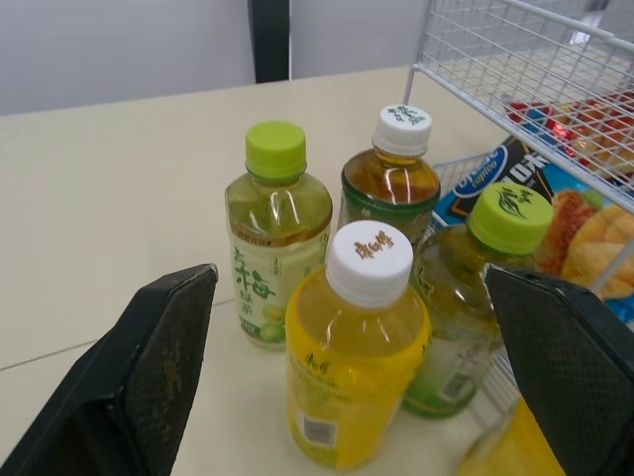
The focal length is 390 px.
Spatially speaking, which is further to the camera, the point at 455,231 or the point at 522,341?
the point at 455,231

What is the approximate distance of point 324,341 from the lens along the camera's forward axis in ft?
0.496

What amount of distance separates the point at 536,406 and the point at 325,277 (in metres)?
0.095

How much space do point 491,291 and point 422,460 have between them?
17.1 cm

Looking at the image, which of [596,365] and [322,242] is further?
[322,242]

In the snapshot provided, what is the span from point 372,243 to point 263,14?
654 mm

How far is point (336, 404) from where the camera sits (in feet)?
0.541

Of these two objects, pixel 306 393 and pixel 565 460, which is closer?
pixel 565 460

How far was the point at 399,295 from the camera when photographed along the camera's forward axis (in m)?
0.143

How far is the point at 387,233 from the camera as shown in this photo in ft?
0.474

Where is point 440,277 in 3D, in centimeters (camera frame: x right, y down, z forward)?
(5.7, 1.8, 18.2)

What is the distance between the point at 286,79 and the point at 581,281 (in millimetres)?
646

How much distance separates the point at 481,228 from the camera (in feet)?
0.539

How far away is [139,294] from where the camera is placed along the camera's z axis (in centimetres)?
7.5

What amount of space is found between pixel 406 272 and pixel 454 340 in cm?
7.2

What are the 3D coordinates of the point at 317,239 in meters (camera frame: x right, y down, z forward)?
(-0.001, 0.001, 0.216)

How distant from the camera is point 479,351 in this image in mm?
188

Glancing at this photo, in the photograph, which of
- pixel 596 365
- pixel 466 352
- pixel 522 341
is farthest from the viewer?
pixel 466 352

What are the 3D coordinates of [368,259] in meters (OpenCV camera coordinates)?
(0.017, 0.007, 0.135)

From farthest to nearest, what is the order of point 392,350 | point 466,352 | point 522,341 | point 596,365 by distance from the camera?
point 466,352 → point 392,350 → point 522,341 → point 596,365

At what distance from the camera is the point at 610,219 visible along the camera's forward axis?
236 mm

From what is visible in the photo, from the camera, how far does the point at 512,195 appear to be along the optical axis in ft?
0.536

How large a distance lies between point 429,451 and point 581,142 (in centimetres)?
23.6
